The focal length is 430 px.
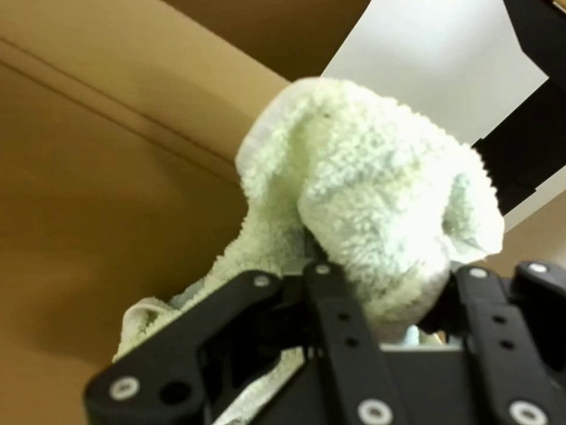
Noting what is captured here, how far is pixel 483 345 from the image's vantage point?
0.293ft

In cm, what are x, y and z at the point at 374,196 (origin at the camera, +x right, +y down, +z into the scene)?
(2.7, -0.5, 12.7)

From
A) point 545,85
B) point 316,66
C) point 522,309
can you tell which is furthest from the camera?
point 316,66

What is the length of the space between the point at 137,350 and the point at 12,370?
0.20 m

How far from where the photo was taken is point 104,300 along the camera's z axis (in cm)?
21.5

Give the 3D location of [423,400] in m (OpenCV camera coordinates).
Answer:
(0.027, 0.036, 0.083)

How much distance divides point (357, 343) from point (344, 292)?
24 millimetres

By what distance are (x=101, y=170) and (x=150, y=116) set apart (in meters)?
0.03

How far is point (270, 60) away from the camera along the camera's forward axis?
78.9 cm

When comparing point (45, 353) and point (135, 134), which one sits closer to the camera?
point (135, 134)

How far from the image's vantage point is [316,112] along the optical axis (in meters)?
0.14

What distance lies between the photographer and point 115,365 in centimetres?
8.9

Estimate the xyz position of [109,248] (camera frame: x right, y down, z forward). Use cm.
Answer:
(-8.0, 1.7, 19.7)

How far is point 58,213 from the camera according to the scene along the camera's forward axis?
0.601 ft

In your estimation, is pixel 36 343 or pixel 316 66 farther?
pixel 316 66

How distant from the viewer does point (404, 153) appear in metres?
0.13

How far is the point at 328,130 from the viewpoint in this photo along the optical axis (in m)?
0.13

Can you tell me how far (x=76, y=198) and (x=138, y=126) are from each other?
42 millimetres

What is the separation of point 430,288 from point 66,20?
0.545ft

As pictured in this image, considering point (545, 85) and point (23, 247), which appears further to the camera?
point (545, 85)

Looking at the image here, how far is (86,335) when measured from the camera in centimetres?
22.9

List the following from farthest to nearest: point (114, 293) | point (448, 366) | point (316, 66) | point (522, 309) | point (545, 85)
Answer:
point (316, 66), point (545, 85), point (114, 293), point (522, 309), point (448, 366)

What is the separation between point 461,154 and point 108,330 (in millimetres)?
193
